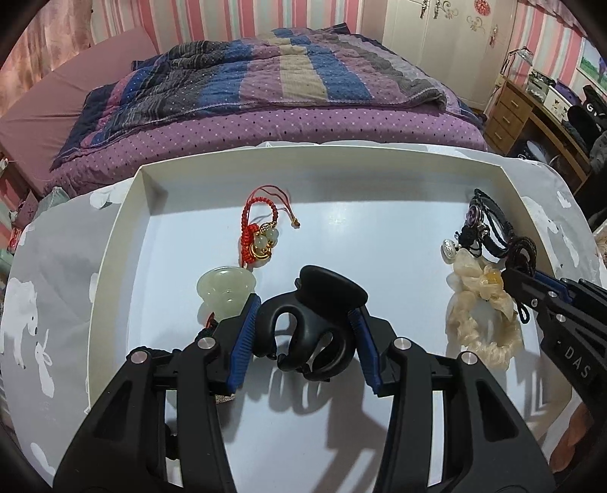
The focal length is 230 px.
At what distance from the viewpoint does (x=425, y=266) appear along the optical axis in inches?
5.80

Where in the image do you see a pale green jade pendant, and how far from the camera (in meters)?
(226, 289), 0.120 meters

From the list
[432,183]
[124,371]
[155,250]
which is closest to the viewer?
[124,371]

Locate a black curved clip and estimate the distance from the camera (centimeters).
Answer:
(315, 322), 9.4 centimeters

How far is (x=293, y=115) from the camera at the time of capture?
72.6 cm

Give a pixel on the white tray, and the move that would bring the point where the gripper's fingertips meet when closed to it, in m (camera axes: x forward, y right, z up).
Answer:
(125,235), offset (-0.002, -0.123, 0.039)

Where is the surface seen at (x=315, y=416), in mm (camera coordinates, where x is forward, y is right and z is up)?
(100, 7, -94)

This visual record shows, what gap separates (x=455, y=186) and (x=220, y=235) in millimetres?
201

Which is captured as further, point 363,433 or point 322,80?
point 322,80

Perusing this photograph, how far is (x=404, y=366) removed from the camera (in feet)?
0.204

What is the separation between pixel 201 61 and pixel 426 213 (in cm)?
147.5

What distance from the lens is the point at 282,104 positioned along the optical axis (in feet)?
2.395

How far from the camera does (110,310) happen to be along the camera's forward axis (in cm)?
10.4

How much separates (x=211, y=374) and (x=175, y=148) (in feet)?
2.787

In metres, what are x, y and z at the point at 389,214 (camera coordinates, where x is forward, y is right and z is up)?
(0.168, 0.065, 0.021)

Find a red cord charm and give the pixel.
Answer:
(259, 235)

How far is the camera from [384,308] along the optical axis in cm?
13.2

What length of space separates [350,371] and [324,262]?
0.069 m

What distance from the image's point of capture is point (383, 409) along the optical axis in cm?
10.1

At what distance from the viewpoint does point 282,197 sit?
6.65 inches
